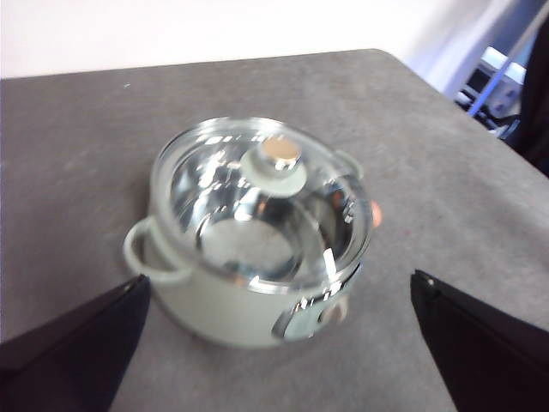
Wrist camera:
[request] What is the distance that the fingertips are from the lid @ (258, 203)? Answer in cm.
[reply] Approximately 39.1 cm.
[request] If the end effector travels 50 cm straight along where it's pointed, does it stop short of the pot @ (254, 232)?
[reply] No.
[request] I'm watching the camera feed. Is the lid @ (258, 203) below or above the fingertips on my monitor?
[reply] Above.
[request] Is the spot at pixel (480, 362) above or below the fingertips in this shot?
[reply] Below.
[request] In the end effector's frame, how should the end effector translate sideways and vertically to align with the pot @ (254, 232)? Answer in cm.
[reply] 3.6 cm to the left / 14.6 cm down.
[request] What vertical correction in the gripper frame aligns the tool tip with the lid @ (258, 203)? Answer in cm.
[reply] 10.7 cm down.
